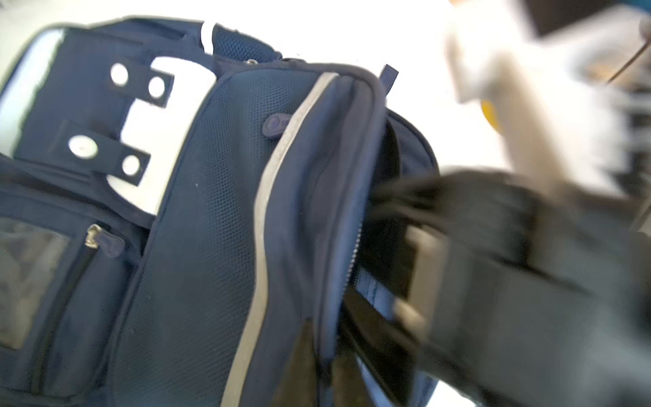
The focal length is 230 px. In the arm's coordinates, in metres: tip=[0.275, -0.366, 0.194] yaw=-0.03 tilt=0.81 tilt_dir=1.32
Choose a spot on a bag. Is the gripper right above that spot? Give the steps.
Bag: at (211, 211)
Where the gripper would land: (325, 330)
Gap right in the image ~ -0.066 m
Gap up in the image ~ 0.060 m
Image right, in the arm's axes = (cos(yaw), sin(yaw)) = (cos(-0.03), sin(-0.03)) = (1.000, -0.030)
Image up, in the arm's axes = (-sin(yaw), cos(yaw)) = (0.030, 1.000)
Move = gap right * image right + gap up * image up = -0.066 * (1.000, -0.030) + 0.060 * (0.030, 1.000) = (-0.064, 0.062) m
New position = tip + move = (0.275, -0.366) + (-0.064, 0.062) = (0.211, -0.304) m
Distance to move = sqrt((-0.064)**2 + 0.062**2) = 0.089 m
Lined up (within 0.02 m)? 0.089 >= 0.02, so no
